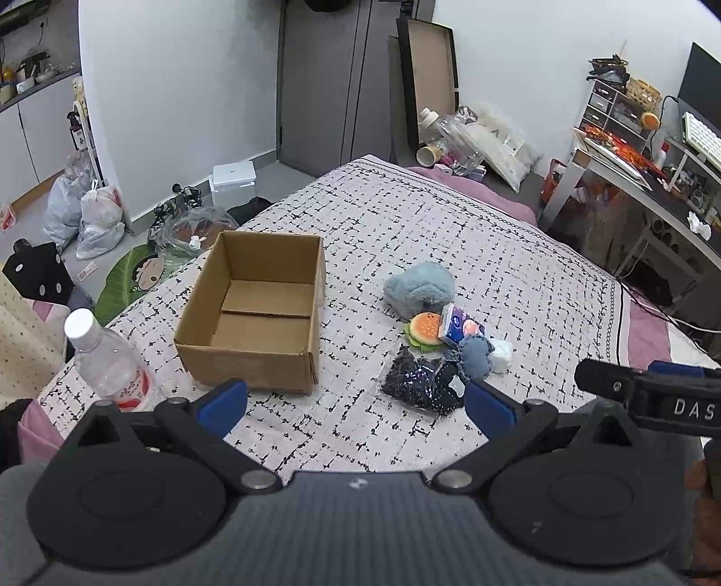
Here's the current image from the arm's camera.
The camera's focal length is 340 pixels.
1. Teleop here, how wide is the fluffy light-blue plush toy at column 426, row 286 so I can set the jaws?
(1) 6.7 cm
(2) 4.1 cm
(1) 6.7 cm
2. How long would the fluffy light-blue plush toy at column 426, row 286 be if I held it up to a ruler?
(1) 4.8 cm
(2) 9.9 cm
(2) 9.9 cm
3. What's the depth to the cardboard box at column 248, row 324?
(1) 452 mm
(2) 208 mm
(1) 452 mm
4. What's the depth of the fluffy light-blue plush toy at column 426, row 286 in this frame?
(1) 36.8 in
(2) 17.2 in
(2) 17.2 in
